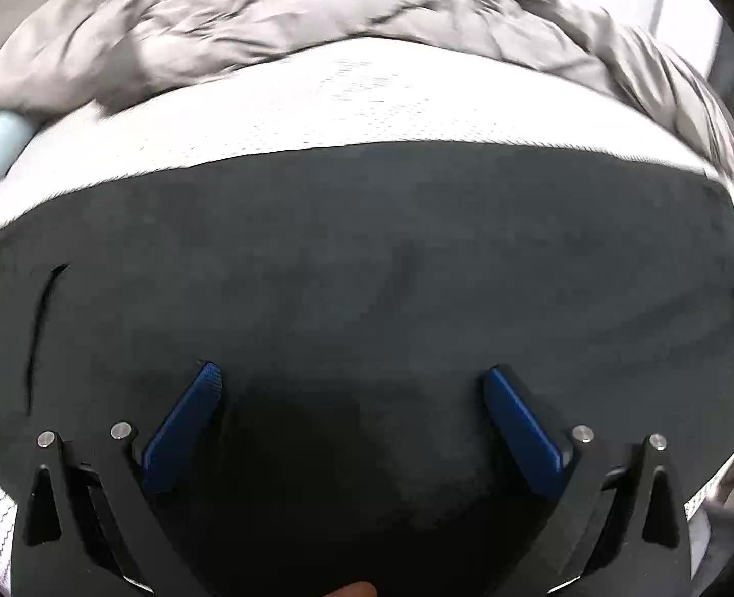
Q1. Guess how far pixel x=269, y=347 is from the lens. (Unit: inches)
A1. About 5.1 inches.

Q2. How far does pixel x=132, y=417 lie from the point of view of this shot? (Unit: inches)
A2. About 4.1 inches.

Q3. what is distance between pixel x=360, y=331 and pixel x=132, y=417
(Unit: inches)
A3. About 4.5 inches.

Q4. What's the distance to pixel x=331, y=371 from the camera position? (Unit: inches)
A4. About 4.9 inches.

Q5. How far into the scene is pixel x=177, y=96, counting from the camera? (Unit: inches)
A5. About 12.0 inches.

Q6. How far off is pixel x=177, y=96 from pixel x=220, y=476? (Unit: inches)
A6. About 17.7 inches.

